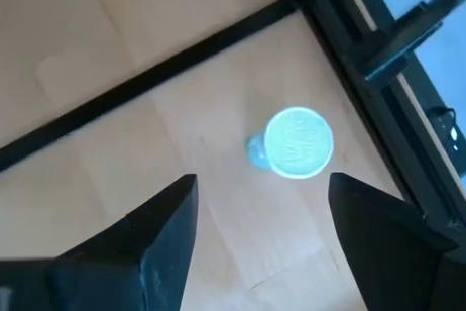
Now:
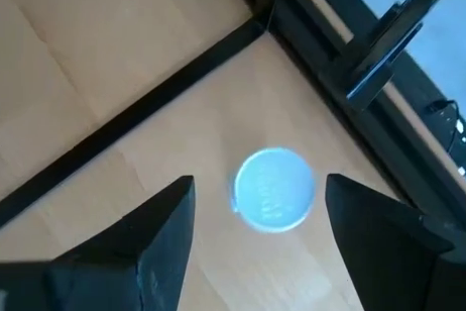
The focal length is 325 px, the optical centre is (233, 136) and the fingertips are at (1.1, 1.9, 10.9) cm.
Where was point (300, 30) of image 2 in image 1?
[330, 13]
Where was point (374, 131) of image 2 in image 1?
[383, 114]
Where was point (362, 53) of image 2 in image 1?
[384, 42]
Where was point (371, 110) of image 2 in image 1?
[384, 95]
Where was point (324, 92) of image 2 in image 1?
[342, 72]
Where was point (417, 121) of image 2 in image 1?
[423, 115]
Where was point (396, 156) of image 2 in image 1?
[399, 139]
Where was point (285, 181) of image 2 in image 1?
[310, 135]
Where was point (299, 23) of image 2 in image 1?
[330, 7]
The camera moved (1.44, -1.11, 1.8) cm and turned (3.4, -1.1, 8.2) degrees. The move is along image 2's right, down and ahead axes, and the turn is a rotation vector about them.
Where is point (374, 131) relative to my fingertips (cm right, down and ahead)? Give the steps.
Same point in image 1: (383, 114)
Lens distortion: small
Corrected for the turn = (383, 114) rotated by (-3.4, 1.1, -8.2) degrees = (387, 111)
Parallax in y = 111 − 131 = -20 px
Pixels from centre = 111 − 136 = -25 px
Depth = (focal length × move down − pixels from centre × move ahead) ÷ parallax = (325 × (-1.11) − (-25) × 1.8) ÷ (-20) = (-360.75 − (-45)) ÷ (-20) = -315.75 ÷ (-20) = 15.8 cm
Right of the camera = (x − centre x) × depth ÷ focal length = (374 − 233) × 15.8 ÷ 325 = 6.9 cm
Down from the camera = (y − centre y) × depth ÷ focal length = (131 − 136) × 15.8 ÷ 325 = -0.2 cm
Offset = (right, down, depth) − fingertips = (6.9, -0.2, 15.8) − (1.1, 1.9, 10.9) = (5.8, -2.1, 4.9) cm
If I closed now, would that point be between the fingertips? no
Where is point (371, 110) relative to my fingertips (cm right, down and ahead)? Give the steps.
Same point in image 1: (384, 95)
Lens distortion: small, but the parallax is too slight for a reliable depth
Depth ≈ 15.4 cm
Right of the camera = (x − centre x) × depth ÷ focal length = (371 − 233) × 15.4 ÷ 325 = 6.5 cm
Down from the camera = (y − centre y) × depth ÷ focal length = (110 − 136) × 15.4 ÷ 325 = -1.2 cm
Offset = (right, down, depth) − fingertips = (6.5, -1.2, 15.4) − (1.1, 1.9, 10.9) = (5.4, -3.1, 4.5) cm
If I closed now, would that point be between the fingertips? no
